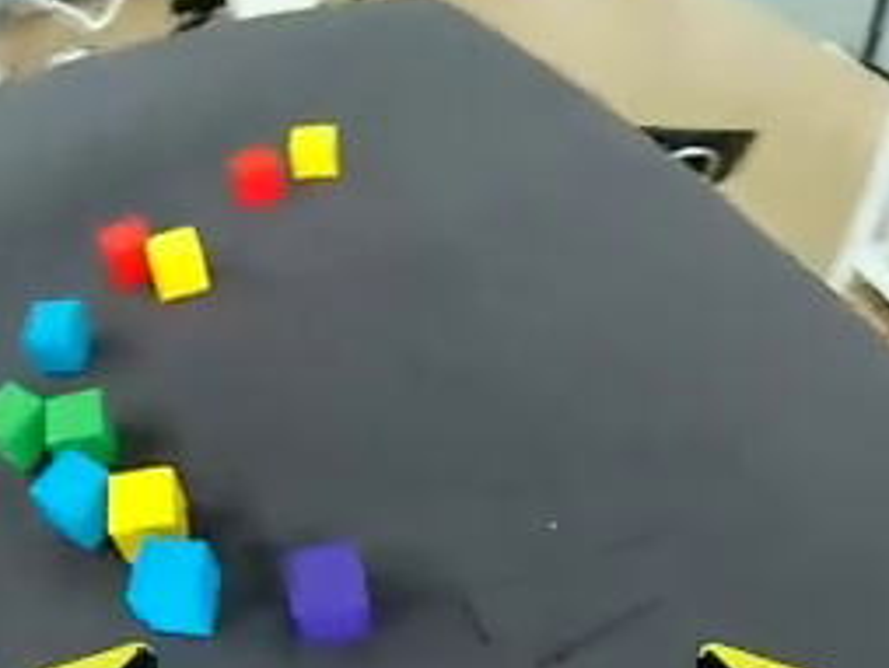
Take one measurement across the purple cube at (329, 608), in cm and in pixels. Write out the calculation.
Real span ≈ 3.8 cm
Endpoints: (321, 548), (335, 642)
Span in pixels = √((335 - 321)² + (642 - 548)²) = 95 px
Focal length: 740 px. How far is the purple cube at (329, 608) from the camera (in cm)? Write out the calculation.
Depth = focal length × real span / span in pixels = 740 × 3.8 / 95 = 29.6 cm
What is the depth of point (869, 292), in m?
1.644
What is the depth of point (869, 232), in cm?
151.7
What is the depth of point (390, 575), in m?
0.317
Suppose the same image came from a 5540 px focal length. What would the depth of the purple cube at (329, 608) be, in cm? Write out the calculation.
Depth = focal length × real span / span in pixels = 5540 × 3.8 / 95 = 221.6 cm
